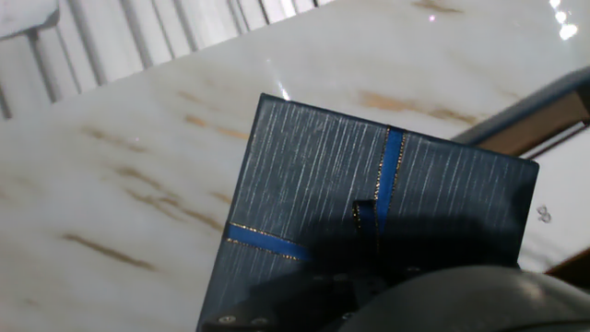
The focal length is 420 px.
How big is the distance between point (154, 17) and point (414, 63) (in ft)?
0.774

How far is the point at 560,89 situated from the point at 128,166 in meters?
0.389

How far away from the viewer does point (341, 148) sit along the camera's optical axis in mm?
179

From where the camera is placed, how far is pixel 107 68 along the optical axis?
1.232ft

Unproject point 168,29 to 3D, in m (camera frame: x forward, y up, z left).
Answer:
(0.375, 0.123, 0.119)

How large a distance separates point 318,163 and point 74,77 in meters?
0.299

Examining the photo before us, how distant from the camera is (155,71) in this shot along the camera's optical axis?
374mm

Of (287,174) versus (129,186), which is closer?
(287,174)

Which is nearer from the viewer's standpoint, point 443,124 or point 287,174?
point 287,174

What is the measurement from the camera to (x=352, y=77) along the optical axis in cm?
37.2

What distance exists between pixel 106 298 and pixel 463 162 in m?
0.333

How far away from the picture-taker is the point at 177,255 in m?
0.372

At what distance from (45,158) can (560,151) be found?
1.395ft

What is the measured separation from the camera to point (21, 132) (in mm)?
375

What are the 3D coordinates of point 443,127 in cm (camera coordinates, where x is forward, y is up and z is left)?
(37.1, 3.5, -12.7)

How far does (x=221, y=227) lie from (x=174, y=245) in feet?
0.147

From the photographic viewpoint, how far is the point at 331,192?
7.09 inches

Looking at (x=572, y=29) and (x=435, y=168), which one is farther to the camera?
(x=572, y=29)

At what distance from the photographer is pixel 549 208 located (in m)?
0.307

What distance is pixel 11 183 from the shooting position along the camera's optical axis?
1.229 ft

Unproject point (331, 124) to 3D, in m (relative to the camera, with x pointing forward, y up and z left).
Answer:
(0.179, 0.019, -0.013)
